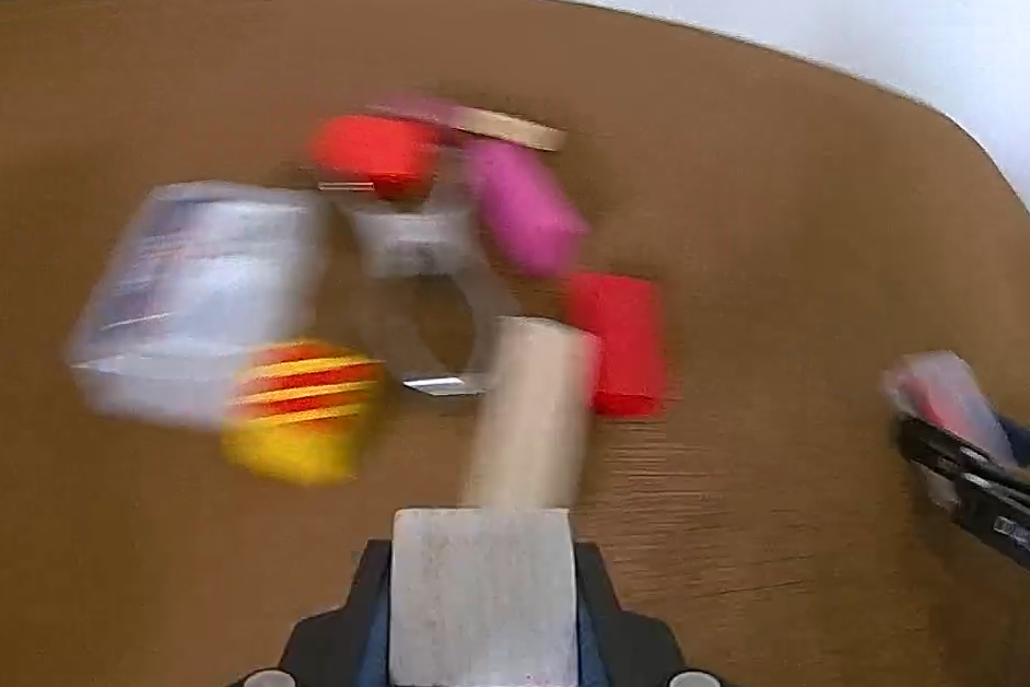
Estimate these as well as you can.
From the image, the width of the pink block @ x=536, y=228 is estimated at 3.6cm.
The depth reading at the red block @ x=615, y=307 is 27.3cm.
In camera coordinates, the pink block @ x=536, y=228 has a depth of 26.9cm.
